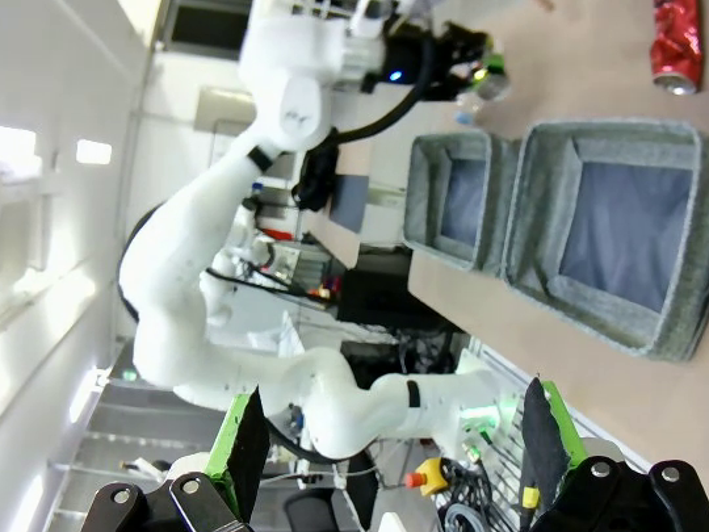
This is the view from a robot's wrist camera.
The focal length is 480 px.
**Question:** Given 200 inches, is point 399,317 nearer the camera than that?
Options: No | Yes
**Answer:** Yes

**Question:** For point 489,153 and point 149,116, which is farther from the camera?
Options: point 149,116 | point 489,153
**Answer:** point 149,116

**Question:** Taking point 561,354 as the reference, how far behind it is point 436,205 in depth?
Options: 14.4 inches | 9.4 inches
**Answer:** 14.4 inches

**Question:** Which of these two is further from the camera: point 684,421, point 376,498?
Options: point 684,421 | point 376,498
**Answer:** point 376,498

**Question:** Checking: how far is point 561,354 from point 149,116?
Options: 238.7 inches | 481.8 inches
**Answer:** 238.7 inches

